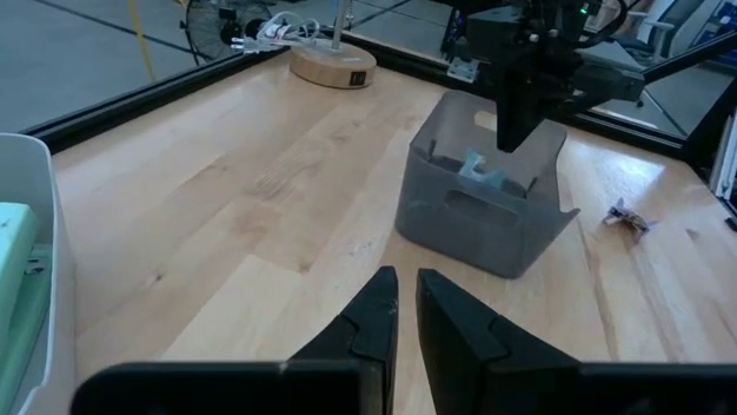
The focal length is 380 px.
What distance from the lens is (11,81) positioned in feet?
6.921

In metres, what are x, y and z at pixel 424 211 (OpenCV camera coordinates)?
(0.046, 0.003, 0.314)

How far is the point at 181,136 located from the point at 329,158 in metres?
0.155

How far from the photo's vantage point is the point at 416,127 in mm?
532

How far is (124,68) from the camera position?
2527mm

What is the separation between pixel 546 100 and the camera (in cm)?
36.0

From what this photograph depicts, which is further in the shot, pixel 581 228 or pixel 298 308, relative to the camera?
pixel 581 228

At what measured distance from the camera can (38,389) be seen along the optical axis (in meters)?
0.125

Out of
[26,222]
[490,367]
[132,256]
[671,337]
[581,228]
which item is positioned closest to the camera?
[490,367]

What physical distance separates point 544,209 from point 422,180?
0.092m

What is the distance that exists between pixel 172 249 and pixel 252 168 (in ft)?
0.412

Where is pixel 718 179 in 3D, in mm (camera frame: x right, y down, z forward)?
(535, -42, 577)

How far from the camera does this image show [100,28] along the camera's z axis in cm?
294.7

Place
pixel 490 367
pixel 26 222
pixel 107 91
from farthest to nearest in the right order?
pixel 107 91
pixel 26 222
pixel 490 367

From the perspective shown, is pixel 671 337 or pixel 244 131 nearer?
pixel 671 337

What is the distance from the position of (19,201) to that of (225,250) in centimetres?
12.4

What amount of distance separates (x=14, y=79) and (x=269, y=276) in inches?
109.46

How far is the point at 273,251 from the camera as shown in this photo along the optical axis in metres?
0.296

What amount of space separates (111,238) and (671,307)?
471 mm

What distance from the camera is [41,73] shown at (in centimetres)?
224.7

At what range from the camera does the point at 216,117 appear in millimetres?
444

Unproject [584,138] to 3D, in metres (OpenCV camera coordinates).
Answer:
(0.365, -0.116, 0.641)
